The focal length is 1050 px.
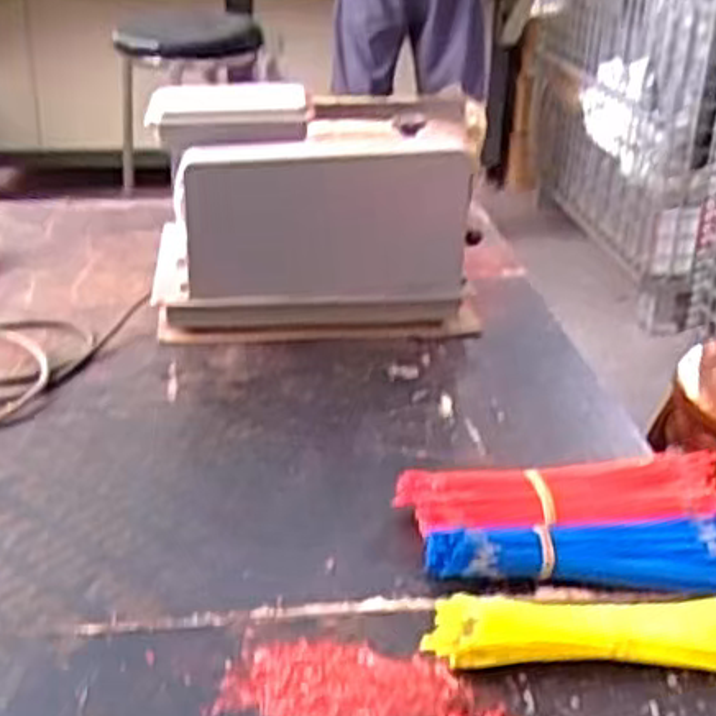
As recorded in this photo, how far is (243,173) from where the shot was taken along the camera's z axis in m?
1.076

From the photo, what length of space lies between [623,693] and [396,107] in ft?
3.666

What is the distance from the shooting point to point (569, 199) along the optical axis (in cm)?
285.0

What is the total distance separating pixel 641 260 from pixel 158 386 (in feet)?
5.193

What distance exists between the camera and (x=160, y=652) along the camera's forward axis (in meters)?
0.704

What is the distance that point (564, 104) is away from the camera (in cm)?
282.5

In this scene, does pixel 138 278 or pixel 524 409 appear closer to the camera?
pixel 524 409

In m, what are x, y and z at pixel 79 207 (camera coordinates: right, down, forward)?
(-0.382, -0.206, 1.433)

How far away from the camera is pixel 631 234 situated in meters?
2.420

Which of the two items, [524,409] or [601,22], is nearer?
[524,409]

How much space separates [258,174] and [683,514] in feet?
1.772

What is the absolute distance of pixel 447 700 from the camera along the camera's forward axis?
2.228 feet

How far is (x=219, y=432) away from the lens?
95.5 cm

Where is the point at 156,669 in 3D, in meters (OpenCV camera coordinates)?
(-0.133, 0.206, 0.693)

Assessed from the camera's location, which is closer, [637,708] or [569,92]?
[637,708]

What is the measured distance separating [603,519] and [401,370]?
1.008 ft

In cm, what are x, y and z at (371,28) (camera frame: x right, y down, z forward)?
(3.4, -80.6, 258.1)

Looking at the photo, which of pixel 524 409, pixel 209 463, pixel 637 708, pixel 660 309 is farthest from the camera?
pixel 660 309

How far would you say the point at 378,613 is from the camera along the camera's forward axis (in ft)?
2.445

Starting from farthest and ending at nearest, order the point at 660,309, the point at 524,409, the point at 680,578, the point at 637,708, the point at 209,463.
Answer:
1. the point at 660,309
2. the point at 524,409
3. the point at 209,463
4. the point at 680,578
5. the point at 637,708

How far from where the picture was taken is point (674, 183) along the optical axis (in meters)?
2.281

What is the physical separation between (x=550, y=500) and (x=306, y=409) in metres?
0.274

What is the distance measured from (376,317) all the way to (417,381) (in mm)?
117
